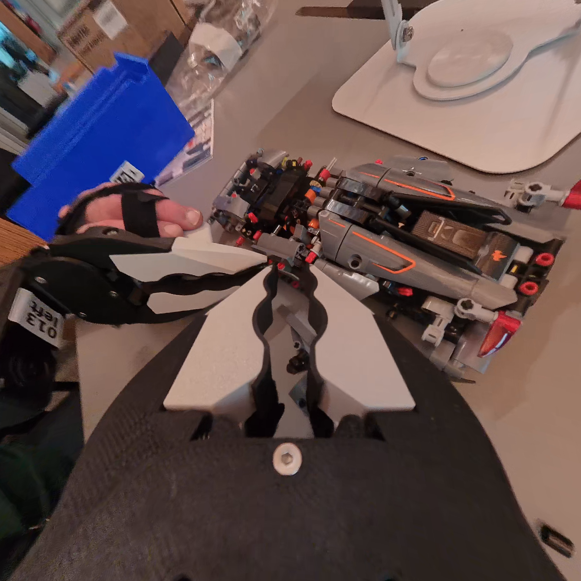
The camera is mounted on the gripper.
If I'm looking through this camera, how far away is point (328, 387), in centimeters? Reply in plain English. Seen from the camera, point (328, 387) lies at a depth of 6.9 centimeters.
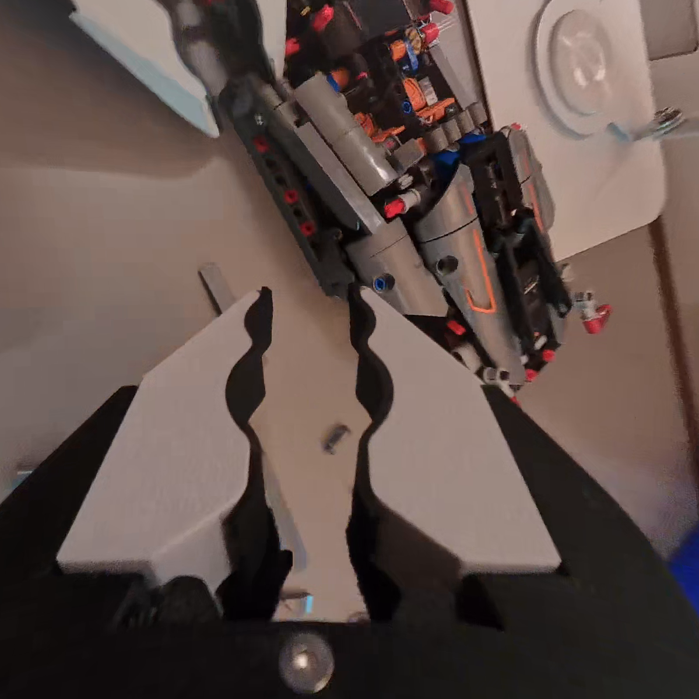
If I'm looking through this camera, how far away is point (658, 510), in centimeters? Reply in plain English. Seen from the camera, point (658, 510) lies at a depth of 38.6 centimeters.
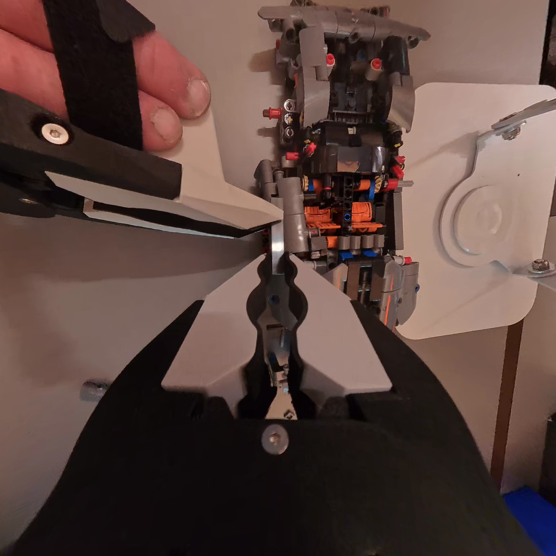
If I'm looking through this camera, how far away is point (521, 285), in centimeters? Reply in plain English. Seen from the camera, point (521, 285) lies at a depth of 24.5 centimeters.
